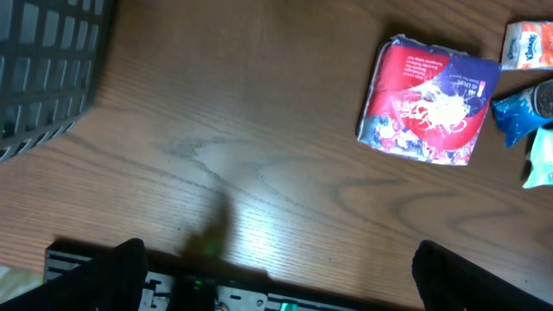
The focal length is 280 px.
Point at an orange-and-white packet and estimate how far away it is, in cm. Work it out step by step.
Pixel: (529, 37)
Opposite edges: (527, 22), (527, 68)
Span in pixels = 68 − 22 = 46 px
True span ≈ 5.2 cm
Distance from the camera = focal length × true span ÷ span in pixels = 280 × 5.2 ÷ 46 = 31.7 cm
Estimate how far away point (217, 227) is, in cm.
39.3
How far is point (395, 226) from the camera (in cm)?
40.6
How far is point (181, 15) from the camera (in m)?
0.322
